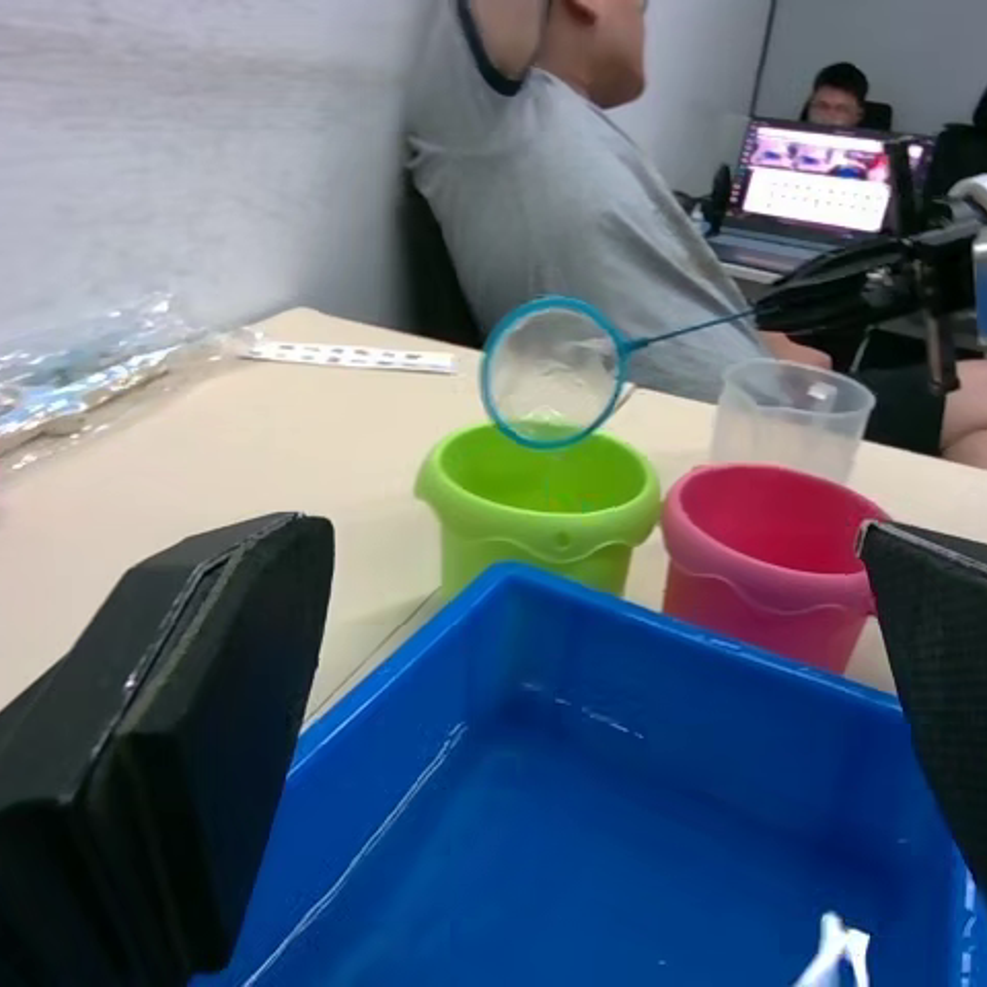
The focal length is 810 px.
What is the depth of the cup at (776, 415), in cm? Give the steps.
Physical span ≈ 8.1 cm
Opposite edges: (718, 406), (863, 430)
Span in pixels = √((863 - 718)² + (430 - 406)²) = 147 px
Depth = focal length · physical span / span in pixels = 810 · 8.1 / 147 = 44.6 cm
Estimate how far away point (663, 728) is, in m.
0.31
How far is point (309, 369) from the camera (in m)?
0.70
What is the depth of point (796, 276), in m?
0.40
